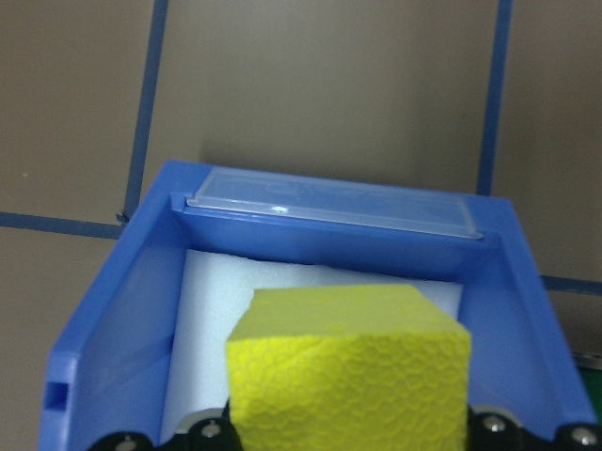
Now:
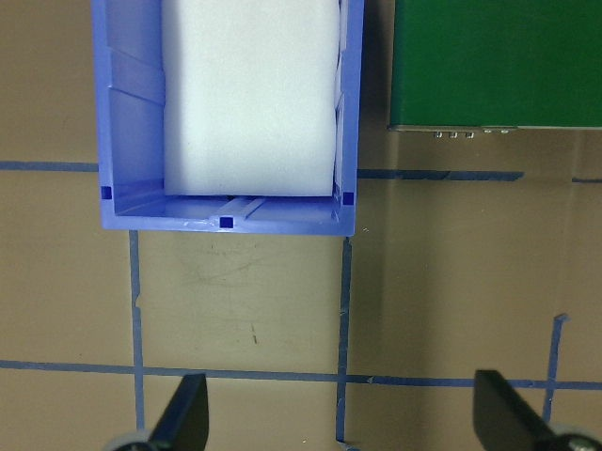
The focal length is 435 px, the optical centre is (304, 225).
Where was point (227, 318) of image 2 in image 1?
out of view
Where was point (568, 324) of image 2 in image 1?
out of view
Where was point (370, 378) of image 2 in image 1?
out of view
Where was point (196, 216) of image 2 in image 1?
out of view
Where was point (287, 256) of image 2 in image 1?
out of view
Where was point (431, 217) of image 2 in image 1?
out of view
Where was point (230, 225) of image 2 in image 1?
out of view
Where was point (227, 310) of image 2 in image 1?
out of view
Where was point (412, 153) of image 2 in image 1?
out of view
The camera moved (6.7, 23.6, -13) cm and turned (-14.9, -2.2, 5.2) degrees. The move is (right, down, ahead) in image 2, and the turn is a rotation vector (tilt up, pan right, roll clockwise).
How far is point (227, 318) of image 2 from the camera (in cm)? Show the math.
Same point in image 1: out of view, so can't triangulate
Depth ≈ 49.7 cm
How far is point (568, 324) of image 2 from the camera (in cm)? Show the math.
Same point in image 1: out of view, so can't triangulate
Depth ≈ 48.0 cm
